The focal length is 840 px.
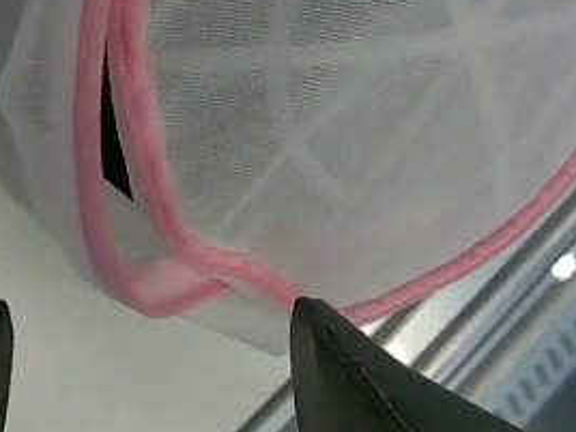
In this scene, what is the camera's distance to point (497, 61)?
209mm

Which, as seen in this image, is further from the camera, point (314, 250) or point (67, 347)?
point (67, 347)

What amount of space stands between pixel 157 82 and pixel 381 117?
55 mm

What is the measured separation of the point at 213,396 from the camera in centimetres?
34.3

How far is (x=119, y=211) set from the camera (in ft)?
0.608

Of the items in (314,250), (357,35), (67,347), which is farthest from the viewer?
(67,347)

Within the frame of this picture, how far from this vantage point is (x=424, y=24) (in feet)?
0.632

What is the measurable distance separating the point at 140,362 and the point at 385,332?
12.2cm

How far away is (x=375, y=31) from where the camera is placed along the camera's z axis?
0.614 ft

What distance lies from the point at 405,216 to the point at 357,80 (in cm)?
4.2

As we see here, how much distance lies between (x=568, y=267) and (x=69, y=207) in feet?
1.091

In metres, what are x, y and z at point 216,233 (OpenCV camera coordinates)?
(-0.017, 0.004, 0.192)

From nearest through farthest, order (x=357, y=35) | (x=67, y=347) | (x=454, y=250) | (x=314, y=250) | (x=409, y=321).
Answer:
1. (x=357, y=35)
2. (x=314, y=250)
3. (x=454, y=250)
4. (x=67, y=347)
5. (x=409, y=321)

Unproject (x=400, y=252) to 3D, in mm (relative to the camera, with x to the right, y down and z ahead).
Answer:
(28, 9, 223)

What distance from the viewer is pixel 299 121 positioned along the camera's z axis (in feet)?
0.620

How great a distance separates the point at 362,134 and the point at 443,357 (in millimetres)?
239

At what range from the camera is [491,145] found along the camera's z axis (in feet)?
0.726

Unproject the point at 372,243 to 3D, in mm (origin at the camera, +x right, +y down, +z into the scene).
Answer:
(20, 7, 216)

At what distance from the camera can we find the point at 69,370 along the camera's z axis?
0.985ft

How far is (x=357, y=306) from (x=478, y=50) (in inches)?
2.76

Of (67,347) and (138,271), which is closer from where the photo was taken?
(138,271)

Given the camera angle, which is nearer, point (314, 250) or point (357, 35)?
point (357, 35)

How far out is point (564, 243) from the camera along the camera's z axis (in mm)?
445
